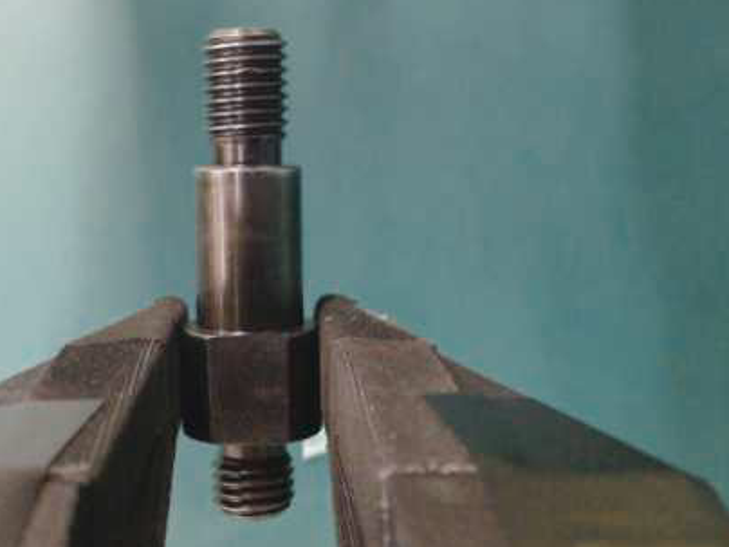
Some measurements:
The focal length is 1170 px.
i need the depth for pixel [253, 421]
5.9 in
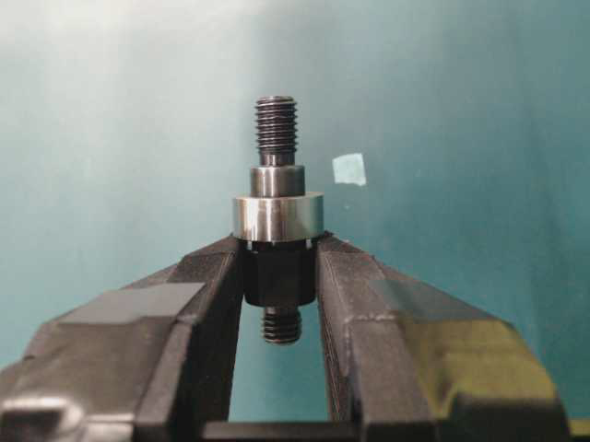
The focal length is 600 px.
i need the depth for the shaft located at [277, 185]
5.7 in
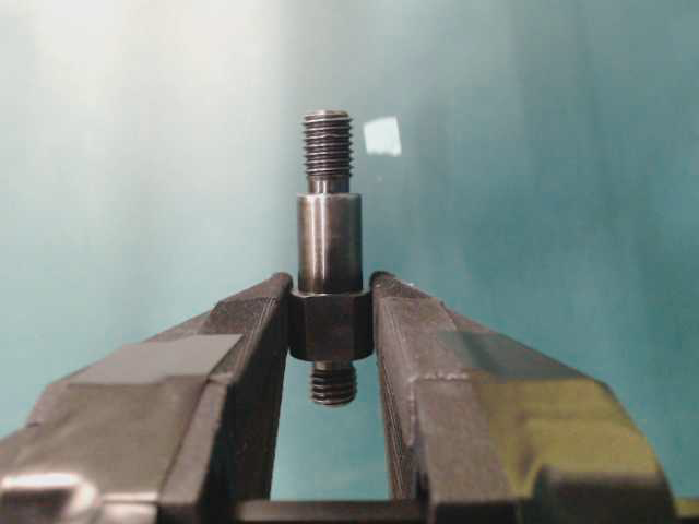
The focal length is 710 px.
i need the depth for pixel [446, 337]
3.9 in
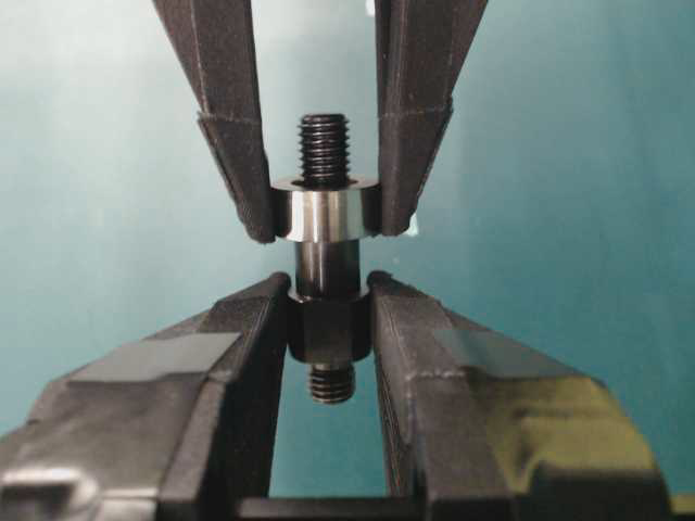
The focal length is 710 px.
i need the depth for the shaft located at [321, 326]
5.9 in
